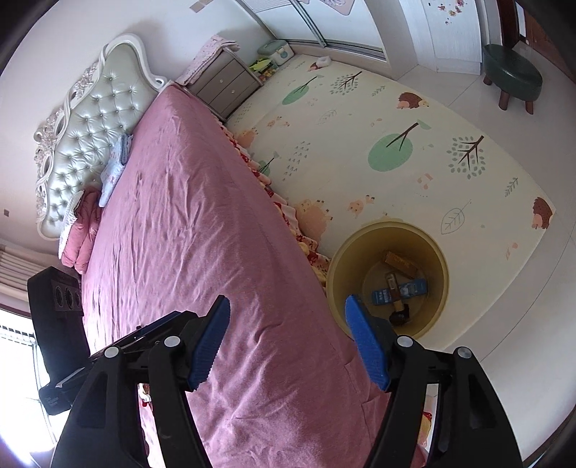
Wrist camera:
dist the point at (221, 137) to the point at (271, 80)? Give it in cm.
96.9 centimetres

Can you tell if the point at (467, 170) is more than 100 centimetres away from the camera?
Nope

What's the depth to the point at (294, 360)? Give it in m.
0.255 metres

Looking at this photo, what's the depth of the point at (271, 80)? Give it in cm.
135.4 centimetres

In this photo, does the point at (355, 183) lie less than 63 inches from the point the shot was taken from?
Yep

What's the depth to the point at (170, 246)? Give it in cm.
44.9 centimetres

